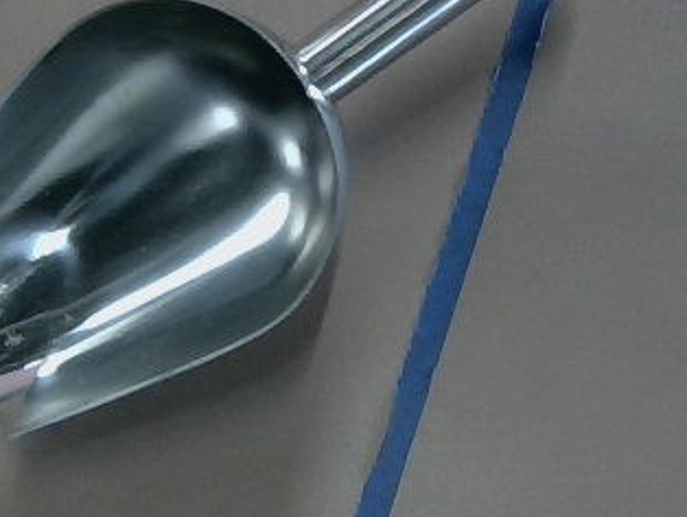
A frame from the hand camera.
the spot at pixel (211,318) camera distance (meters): 0.294
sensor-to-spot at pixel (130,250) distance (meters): 0.294
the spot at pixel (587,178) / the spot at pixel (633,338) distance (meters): 0.050
